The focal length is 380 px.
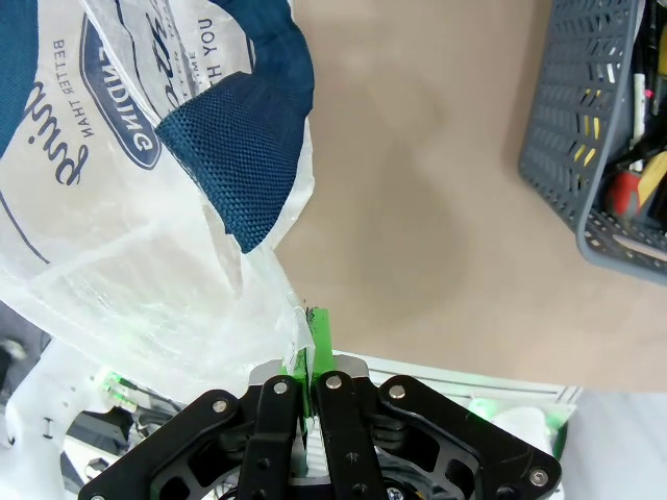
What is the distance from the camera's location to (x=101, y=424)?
698 mm

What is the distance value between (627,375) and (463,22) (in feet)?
1.602

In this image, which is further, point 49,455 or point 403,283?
point 49,455

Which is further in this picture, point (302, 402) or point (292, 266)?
point (292, 266)

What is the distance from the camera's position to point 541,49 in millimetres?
252

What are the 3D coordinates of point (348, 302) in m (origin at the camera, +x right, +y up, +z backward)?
(0.015, -0.046, -0.378)

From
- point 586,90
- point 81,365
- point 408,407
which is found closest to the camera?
point 408,407

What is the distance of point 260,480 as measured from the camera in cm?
7.2

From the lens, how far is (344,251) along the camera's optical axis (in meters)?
0.354

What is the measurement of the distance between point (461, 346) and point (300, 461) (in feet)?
1.116

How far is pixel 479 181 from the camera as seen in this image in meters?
0.311

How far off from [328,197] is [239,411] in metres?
0.255

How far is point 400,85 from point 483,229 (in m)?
0.149

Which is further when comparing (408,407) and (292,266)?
(292,266)

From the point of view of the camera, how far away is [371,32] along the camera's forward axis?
268mm

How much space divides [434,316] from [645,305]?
0.919 ft

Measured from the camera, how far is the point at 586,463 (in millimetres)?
566

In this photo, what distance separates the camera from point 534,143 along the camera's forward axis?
0.864 feet

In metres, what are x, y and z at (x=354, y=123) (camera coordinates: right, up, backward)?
(0.017, 0.112, -0.303)

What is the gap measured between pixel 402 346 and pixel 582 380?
0.845ft

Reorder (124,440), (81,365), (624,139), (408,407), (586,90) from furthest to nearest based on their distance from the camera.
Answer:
(124,440), (81,365), (624,139), (586,90), (408,407)

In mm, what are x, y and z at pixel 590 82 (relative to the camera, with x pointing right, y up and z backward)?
(154, 105, -172)

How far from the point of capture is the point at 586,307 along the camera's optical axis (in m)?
0.354
